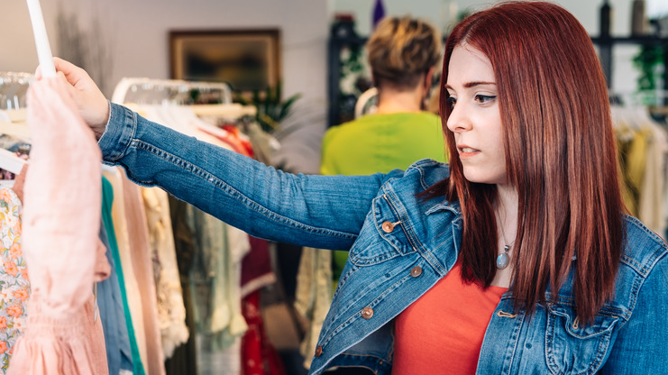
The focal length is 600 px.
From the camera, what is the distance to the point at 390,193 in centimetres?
124

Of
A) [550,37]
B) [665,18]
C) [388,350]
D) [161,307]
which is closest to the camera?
[550,37]

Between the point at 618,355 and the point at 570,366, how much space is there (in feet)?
0.29

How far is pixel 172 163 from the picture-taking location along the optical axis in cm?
99

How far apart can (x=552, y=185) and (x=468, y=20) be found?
0.35 m

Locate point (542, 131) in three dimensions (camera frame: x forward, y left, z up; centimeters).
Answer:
(105, -36, 10)

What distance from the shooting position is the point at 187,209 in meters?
2.10

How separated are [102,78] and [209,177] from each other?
207 centimetres

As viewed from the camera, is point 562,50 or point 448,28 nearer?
point 562,50

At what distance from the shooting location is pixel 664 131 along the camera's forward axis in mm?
3905

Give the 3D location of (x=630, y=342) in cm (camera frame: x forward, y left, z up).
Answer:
(104, -51, -27)

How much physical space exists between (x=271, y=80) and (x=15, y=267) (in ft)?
12.7

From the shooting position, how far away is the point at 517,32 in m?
1.05

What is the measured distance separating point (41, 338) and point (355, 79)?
14.4 feet

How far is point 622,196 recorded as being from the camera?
3.75ft

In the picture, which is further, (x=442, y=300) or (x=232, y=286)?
(x=232, y=286)

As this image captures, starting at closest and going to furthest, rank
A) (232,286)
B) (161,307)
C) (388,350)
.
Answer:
(388,350) → (161,307) → (232,286)

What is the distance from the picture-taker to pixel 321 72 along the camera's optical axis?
16.2ft

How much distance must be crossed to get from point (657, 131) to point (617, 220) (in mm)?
2989

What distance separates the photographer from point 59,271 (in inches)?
25.9

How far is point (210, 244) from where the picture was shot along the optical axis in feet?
7.16

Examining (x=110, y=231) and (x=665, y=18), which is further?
(x=665, y=18)

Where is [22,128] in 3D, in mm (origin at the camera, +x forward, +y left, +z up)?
(1247, 649, 123)
